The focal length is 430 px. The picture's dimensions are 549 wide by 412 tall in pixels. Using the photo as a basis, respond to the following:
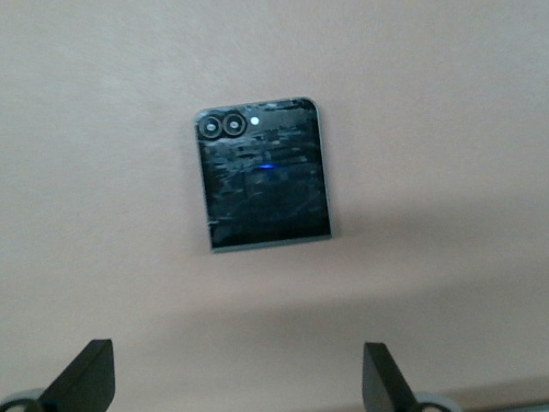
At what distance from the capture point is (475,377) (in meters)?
0.278

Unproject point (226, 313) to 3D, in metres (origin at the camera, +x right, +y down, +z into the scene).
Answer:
(-0.031, 0.070, 0.276)

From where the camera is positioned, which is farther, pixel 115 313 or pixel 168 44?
pixel 115 313

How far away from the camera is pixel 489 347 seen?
27.6 centimetres

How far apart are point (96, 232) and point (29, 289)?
0.061m

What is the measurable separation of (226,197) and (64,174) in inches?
4.19

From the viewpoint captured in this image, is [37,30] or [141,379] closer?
[37,30]

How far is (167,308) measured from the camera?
0.276 metres

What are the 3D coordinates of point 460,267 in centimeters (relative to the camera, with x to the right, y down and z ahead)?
(11.8, 3.9, 26.9)

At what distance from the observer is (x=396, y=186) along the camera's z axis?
0.867 ft

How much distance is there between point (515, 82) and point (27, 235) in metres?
0.321

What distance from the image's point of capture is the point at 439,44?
0.831 ft

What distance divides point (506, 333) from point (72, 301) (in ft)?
0.929

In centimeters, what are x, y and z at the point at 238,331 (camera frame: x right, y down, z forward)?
(-2.4, 8.2, 27.7)

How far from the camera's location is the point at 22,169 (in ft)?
0.879

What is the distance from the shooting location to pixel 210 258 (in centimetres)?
27.2

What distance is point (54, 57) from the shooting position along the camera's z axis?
0.850 feet

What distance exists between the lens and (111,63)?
259 mm

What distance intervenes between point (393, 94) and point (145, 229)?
0.177 meters

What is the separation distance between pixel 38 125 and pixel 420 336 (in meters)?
0.279

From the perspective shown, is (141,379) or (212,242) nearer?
(212,242)
